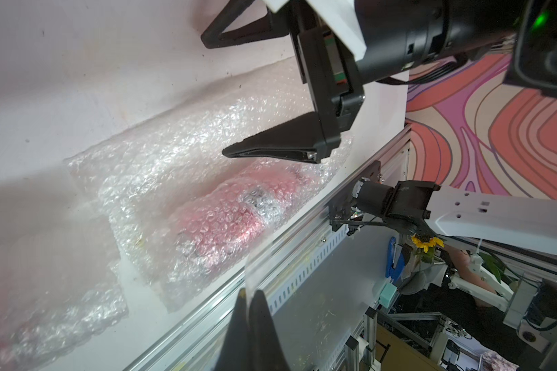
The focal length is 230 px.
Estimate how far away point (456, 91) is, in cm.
53.2
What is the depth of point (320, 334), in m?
0.535
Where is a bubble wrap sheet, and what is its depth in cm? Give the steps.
Pixel: (190, 206)
Endpoints: (175, 108), (262, 233)
Apparent size = √((262 - 175)² + (233 - 108)²) = 152 px
Physical size ≈ 14.5 cm
Distance from the camera = focal length × physical size / apparent size = 230 × 14.5 / 152 = 21.9 cm
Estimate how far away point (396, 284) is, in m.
0.822
